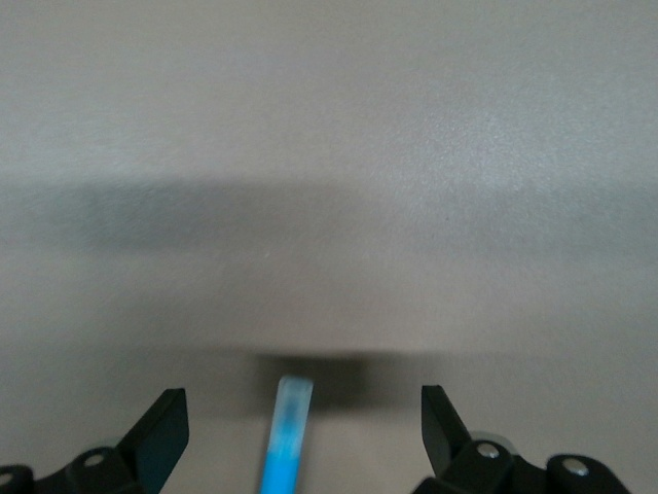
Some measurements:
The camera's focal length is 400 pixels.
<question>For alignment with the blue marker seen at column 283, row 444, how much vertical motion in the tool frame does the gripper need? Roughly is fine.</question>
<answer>Down 0.03 m</answer>
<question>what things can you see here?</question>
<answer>gripper fingers, a blue stick-like object, a plain grey surface</answer>
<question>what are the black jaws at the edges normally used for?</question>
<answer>they're used for gripping and holding objects.</answer>
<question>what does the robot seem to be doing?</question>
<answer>maybe reaching for or holding a blue stick-like object</answer>
